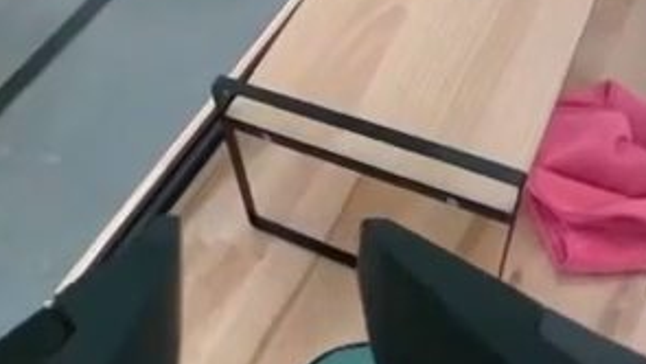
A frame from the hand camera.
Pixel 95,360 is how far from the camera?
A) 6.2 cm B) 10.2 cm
A
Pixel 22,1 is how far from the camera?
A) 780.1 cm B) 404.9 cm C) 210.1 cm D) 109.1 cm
C
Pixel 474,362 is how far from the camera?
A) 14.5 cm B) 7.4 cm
B
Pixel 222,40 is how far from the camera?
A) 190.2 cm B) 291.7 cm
A
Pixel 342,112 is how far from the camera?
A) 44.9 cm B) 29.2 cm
A
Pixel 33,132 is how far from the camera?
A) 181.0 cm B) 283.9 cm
A
